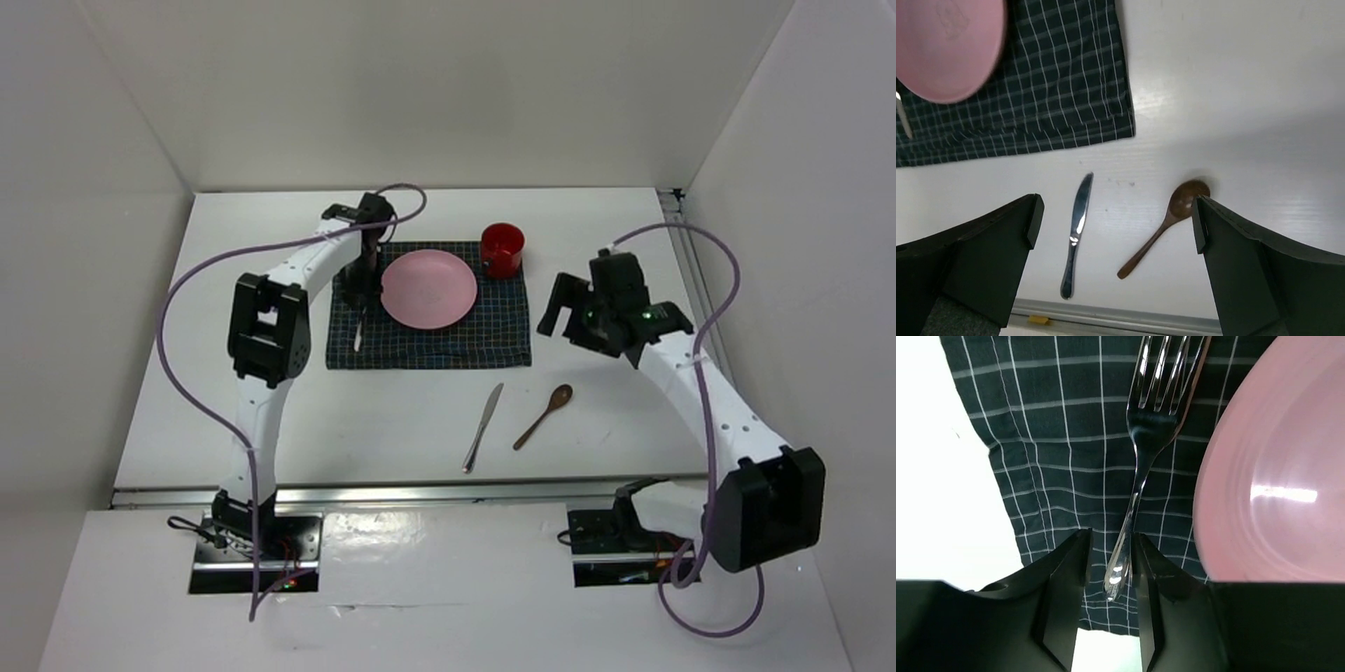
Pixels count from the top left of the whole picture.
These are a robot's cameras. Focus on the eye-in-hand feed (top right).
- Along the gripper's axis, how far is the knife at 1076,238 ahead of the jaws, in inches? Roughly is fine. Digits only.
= 3
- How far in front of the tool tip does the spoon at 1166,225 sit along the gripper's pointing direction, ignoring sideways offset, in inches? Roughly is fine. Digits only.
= 2
